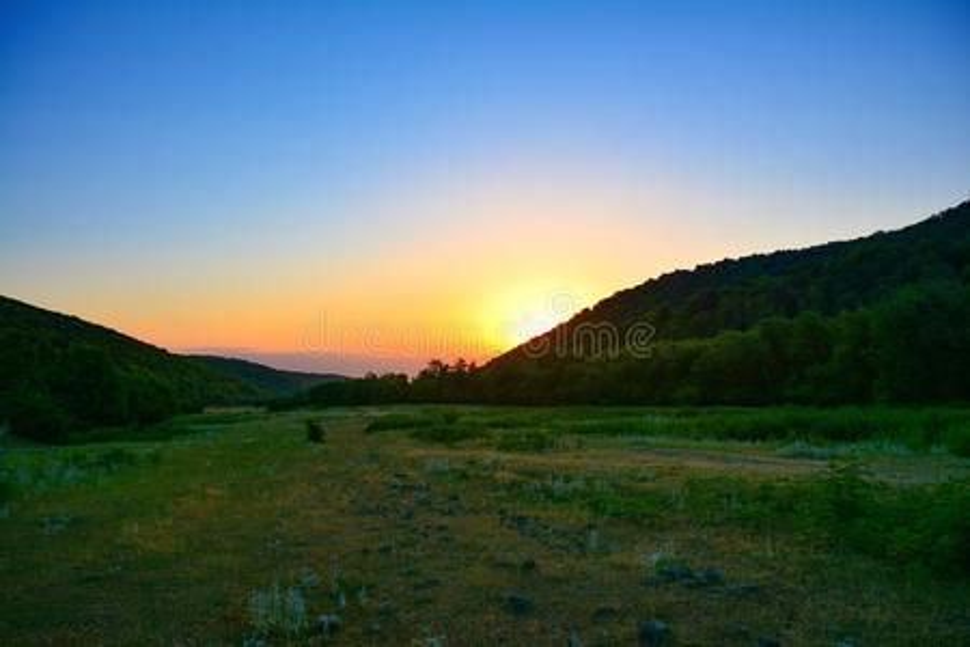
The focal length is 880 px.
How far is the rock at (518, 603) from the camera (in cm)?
1046.9
